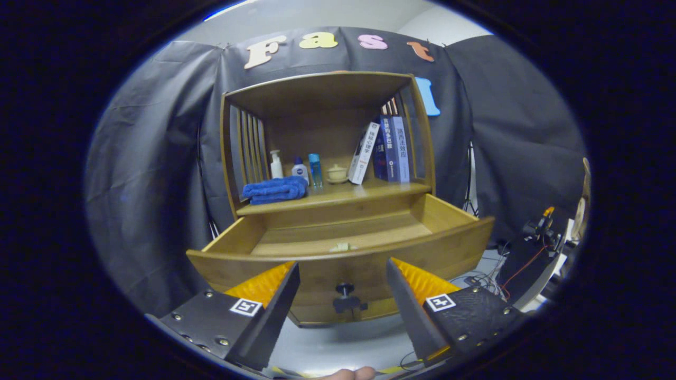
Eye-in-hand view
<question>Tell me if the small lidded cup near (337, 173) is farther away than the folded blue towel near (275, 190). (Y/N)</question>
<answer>Y.</answer>
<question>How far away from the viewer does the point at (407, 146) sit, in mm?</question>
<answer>520</answer>
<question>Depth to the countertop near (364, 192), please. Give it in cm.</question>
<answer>45.7</answer>
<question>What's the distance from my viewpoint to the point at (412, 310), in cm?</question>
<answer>7.3</answer>
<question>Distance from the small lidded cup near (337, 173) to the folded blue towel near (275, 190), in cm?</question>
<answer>27.2</answer>
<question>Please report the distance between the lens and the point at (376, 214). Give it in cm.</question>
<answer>54.3</answer>
